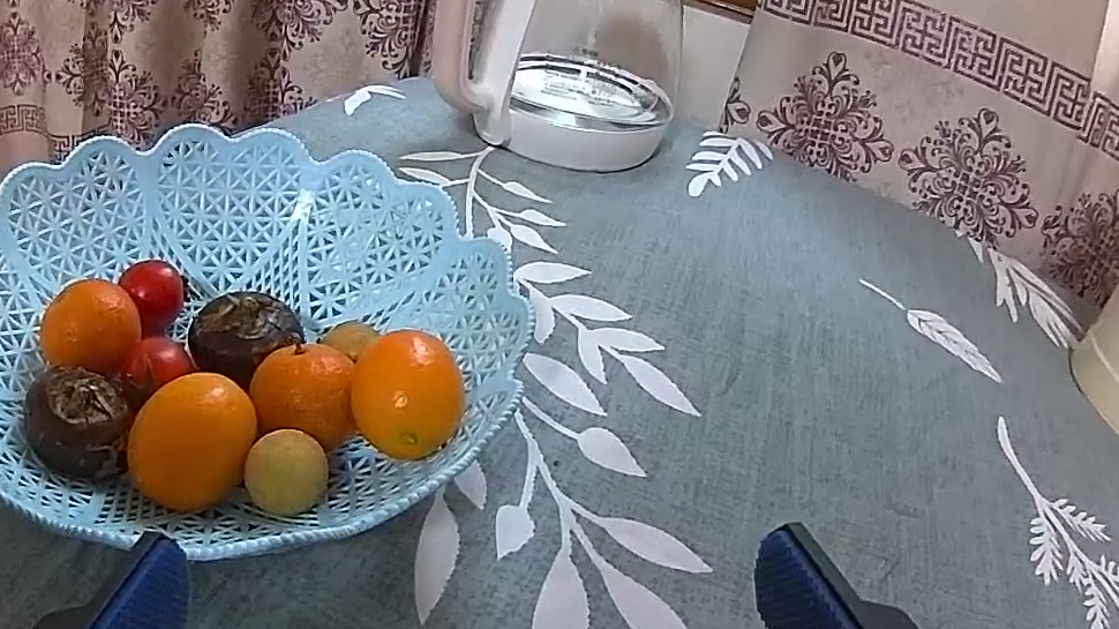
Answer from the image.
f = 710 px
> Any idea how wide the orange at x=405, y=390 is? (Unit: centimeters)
3.4 centimeters
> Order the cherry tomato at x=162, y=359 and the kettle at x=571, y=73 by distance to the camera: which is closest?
the cherry tomato
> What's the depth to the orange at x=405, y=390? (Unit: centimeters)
20.9 centimeters
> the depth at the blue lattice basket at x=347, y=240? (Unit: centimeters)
30.6 centimeters
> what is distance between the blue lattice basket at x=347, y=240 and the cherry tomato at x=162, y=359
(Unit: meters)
0.107 meters
